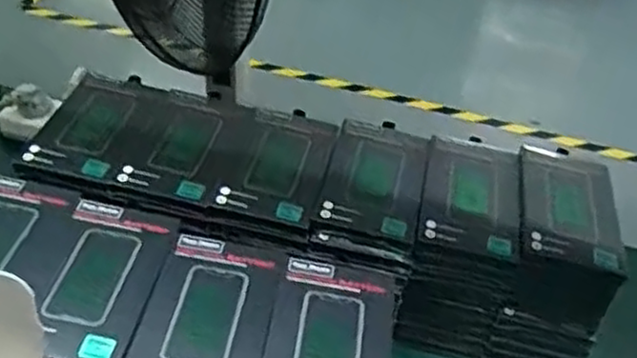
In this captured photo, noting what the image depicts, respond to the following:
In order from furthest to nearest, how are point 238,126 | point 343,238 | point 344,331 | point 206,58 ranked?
point 206,58 > point 238,126 > point 343,238 > point 344,331

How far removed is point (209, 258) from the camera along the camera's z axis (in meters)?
0.50

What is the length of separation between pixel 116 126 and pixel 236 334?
0.24m

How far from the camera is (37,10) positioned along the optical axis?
2727 mm

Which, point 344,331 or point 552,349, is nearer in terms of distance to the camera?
point 344,331

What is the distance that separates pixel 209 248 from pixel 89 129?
0.17 m

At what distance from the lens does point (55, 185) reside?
55.8 centimetres

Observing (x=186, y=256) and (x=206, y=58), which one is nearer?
(x=186, y=256)

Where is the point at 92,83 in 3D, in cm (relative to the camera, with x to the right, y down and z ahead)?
(-20.6, -8.8, 67.3)

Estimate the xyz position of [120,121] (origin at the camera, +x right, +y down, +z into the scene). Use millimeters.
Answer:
(-166, -49, 617)

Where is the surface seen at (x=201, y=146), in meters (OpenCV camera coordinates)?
(-0.095, -0.027, 0.594)

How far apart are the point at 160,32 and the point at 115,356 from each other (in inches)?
28.45

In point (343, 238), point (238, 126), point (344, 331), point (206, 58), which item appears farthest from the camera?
point (206, 58)

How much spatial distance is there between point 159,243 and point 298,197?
11.1cm

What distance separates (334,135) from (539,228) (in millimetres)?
185

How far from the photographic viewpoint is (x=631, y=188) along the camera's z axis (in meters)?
2.13

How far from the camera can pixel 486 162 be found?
1.992ft

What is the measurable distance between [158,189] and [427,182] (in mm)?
211

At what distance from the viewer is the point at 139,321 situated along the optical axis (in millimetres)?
458

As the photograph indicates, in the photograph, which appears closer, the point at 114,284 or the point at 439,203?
the point at 114,284

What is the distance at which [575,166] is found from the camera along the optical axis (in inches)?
24.03

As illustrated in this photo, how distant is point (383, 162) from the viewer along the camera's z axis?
0.59m

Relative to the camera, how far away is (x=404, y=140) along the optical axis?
62.5 centimetres
